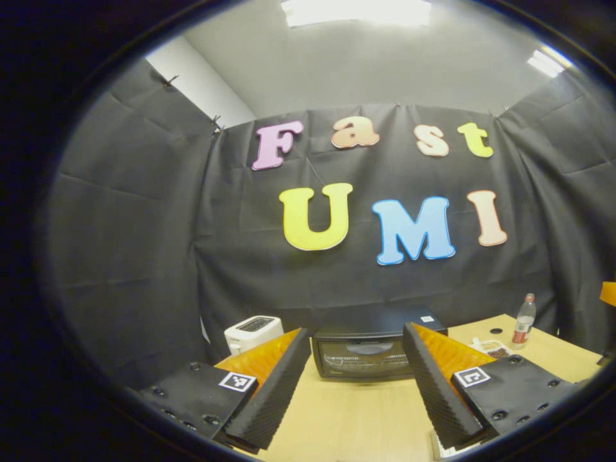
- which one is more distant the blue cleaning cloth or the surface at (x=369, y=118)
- not in view
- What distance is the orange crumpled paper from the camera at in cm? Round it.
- not in frame
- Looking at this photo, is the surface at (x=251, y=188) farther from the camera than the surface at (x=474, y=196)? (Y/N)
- Y
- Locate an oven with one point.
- (x=365, y=356)
